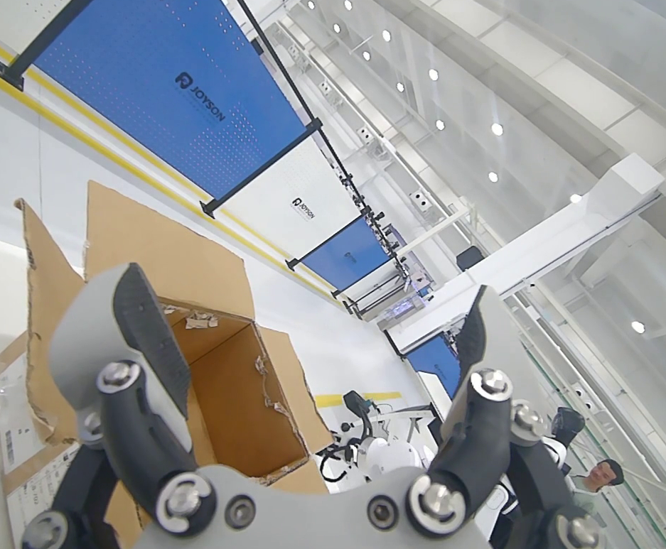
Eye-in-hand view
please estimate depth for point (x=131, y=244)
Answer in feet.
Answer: ~1.3 ft
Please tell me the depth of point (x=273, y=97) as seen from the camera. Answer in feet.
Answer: ~7.5 ft
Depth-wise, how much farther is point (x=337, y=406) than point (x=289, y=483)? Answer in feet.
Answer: ~8.5 ft
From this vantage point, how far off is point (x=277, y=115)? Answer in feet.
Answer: ~7.9 ft
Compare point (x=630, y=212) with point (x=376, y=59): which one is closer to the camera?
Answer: Point (x=630, y=212)
